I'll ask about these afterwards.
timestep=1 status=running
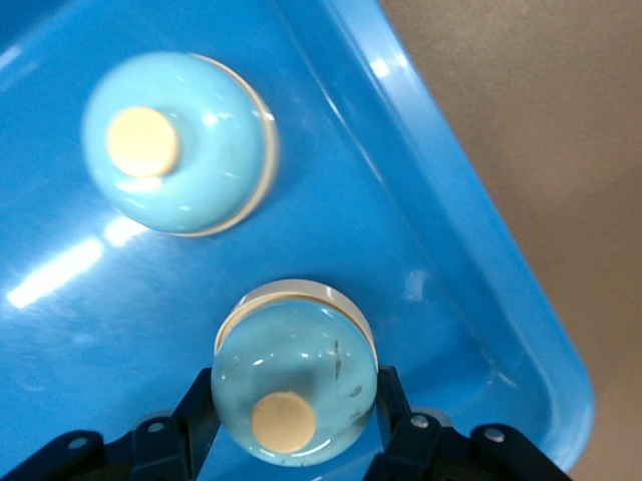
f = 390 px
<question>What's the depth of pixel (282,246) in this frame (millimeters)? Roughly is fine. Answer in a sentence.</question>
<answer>From the lens, pixel (282,246) is about 156 mm away.</answer>
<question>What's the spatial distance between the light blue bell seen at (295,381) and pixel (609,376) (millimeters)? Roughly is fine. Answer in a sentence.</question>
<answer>The 3D distance between the light blue bell seen at (295,381) and pixel (609,376) comes to 138 mm.</answer>
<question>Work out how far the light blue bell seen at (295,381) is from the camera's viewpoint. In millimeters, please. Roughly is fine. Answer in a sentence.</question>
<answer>The picture puts the light blue bell seen at (295,381) at a depth of 119 mm.</answer>
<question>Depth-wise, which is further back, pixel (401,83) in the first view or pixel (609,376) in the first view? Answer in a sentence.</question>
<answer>Depth comparison of pixel (401,83) in the first view and pixel (609,376) in the first view: the farther is pixel (609,376) in the first view.</answer>
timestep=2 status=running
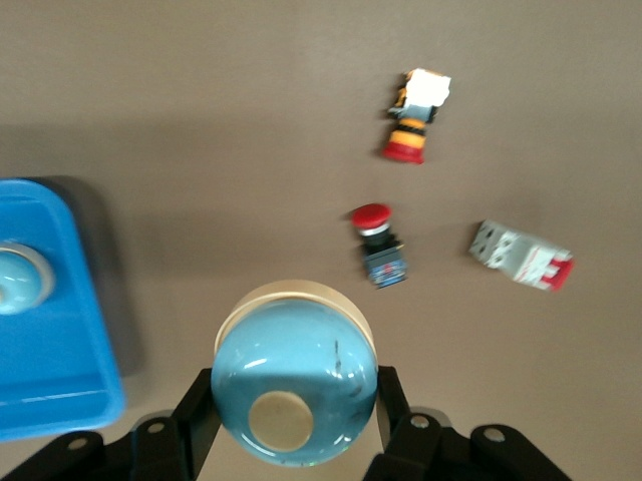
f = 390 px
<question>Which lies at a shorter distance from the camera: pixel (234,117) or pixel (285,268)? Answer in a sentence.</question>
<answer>Out of pixel (234,117) and pixel (285,268), closest to the camera is pixel (234,117).</answer>
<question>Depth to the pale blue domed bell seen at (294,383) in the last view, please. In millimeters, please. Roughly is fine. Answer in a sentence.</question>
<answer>From where the picture was taken, the pale blue domed bell seen at (294,383) in the last view is about 116 mm away.</answer>
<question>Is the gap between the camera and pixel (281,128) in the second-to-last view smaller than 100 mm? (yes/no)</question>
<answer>No</answer>
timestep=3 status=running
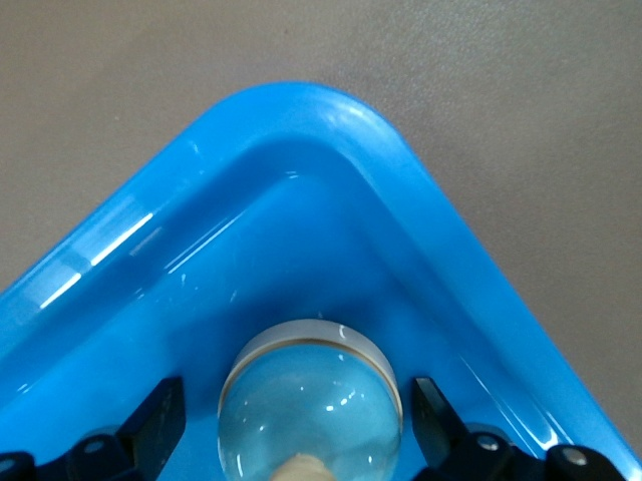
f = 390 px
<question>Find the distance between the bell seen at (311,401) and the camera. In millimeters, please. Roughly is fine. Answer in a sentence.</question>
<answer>From where the picture was taken, the bell seen at (311,401) is about 110 mm away.</answer>
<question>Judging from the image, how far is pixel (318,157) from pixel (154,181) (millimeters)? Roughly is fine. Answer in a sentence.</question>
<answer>A straight line from pixel (318,157) to pixel (154,181) would be 44 mm long.</answer>
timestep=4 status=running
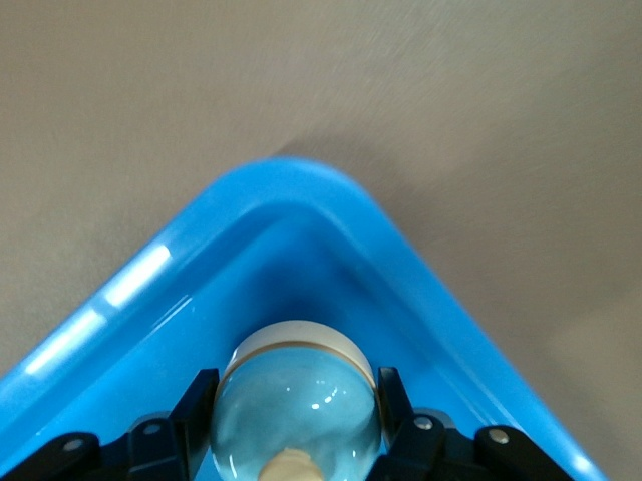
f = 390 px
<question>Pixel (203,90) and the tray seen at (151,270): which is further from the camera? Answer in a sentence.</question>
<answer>Of pixel (203,90) and the tray seen at (151,270), the one farther from the camera is pixel (203,90).</answer>
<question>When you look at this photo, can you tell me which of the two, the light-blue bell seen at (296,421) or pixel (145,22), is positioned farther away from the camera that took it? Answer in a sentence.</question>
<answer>When the light-blue bell seen at (296,421) and pixel (145,22) are compared by camera distance, the farther is pixel (145,22).</answer>
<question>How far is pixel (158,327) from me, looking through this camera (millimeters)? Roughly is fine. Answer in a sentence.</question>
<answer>The depth of pixel (158,327) is 162 mm.</answer>
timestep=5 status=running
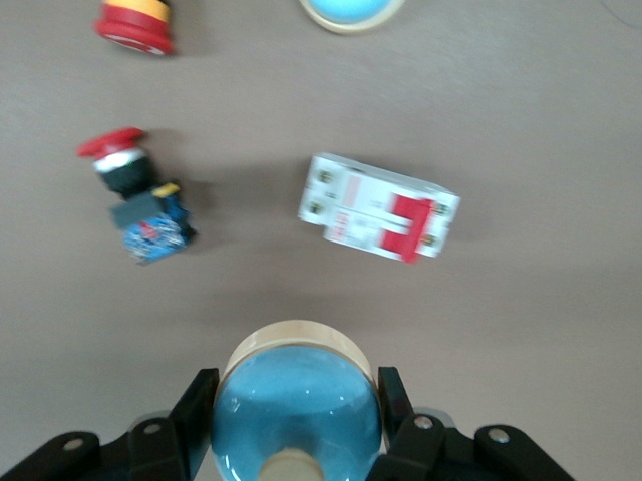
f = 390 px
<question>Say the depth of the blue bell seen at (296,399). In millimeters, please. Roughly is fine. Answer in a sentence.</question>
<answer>By my estimate, the blue bell seen at (296,399) is 119 mm from the camera.</answer>
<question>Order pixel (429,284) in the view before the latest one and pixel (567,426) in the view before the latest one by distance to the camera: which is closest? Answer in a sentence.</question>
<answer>Comparing how far pixel (429,284) in the view before the latest one and pixel (567,426) in the view before the latest one are from the camera, the nearer is pixel (429,284) in the view before the latest one.</answer>
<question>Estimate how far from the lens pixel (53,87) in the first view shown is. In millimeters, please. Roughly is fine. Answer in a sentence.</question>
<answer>Seen from the camera, pixel (53,87) in the first view shown lies at a depth of 148 mm.</answer>
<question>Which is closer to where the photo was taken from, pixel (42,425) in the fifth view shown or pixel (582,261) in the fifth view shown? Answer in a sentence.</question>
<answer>When pixel (42,425) in the fifth view shown and pixel (582,261) in the fifth view shown are compared by distance to the camera, the closer is pixel (582,261) in the fifth view shown.</answer>
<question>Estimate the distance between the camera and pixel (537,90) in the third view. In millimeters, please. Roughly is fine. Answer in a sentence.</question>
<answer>Measured from the camera, pixel (537,90) in the third view is 125 mm away.</answer>
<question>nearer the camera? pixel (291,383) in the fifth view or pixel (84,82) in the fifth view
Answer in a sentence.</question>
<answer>Comparing how far pixel (291,383) in the fifth view and pixel (84,82) in the fifth view are from the camera, the nearer is pixel (291,383) in the fifth view.</answer>
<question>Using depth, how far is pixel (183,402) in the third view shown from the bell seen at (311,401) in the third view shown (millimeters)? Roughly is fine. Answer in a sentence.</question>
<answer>Pixel (183,402) in the third view shown and the bell seen at (311,401) in the third view shown are 64 mm apart.</answer>
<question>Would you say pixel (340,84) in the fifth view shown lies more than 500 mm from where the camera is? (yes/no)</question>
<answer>No</answer>
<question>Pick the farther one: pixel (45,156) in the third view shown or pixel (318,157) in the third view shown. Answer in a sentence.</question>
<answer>Of pixel (45,156) in the third view shown and pixel (318,157) in the third view shown, the more remote from the camera is pixel (45,156) in the third view shown.</answer>
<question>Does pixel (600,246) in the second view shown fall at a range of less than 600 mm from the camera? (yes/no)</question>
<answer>Yes</answer>
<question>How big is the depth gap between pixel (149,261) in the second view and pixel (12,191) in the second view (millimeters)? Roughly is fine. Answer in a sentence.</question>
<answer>Pixel (149,261) in the second view is more remote from the camera than pixel (12,191) in the second view by 69 mm.</answer>
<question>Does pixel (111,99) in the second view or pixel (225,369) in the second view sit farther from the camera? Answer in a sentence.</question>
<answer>Comparing how far pixel (111,99) in the second view and pixel (225,369) in the second view are from the camera, the farther is pixel (111,99) in the second view.</answer>
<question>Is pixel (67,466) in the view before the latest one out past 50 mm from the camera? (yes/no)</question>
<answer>Yes</answer>
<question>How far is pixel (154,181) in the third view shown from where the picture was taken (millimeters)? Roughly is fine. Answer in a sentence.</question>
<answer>Looking through the camera, pixel (154,181) in the third view shown is about 98 mm away.</answer>
